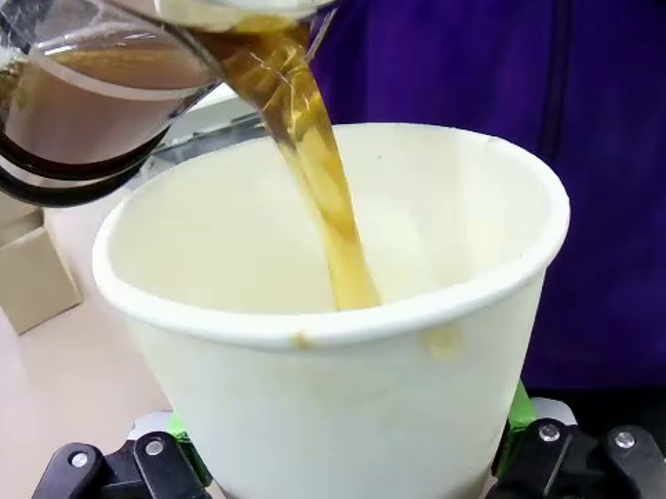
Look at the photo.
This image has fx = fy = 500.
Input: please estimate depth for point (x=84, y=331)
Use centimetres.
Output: Close to 42.9 cm.
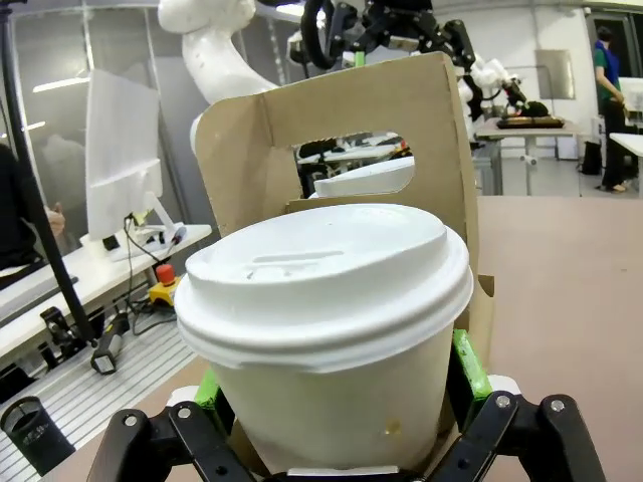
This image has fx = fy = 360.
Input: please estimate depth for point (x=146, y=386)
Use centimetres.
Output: Close to 55.0 cm.
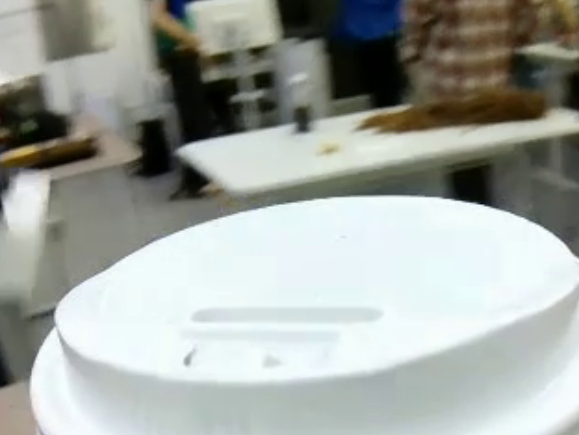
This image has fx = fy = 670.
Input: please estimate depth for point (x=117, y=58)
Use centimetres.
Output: Close to 626.8 cm.
